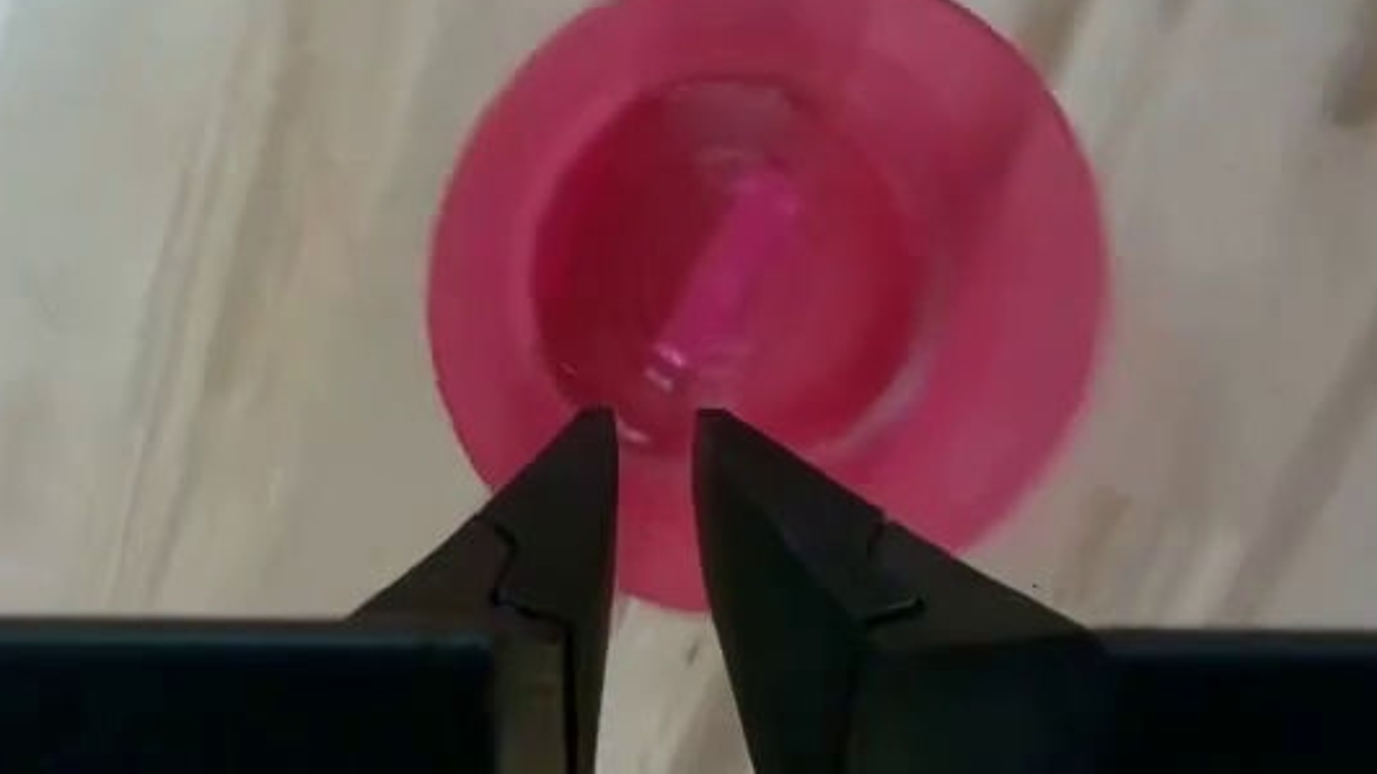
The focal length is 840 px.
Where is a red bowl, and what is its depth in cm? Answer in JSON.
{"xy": [770, 216], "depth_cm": 18.6}
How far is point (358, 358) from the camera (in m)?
0.20
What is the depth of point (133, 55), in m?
0.18
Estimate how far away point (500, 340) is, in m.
0.19
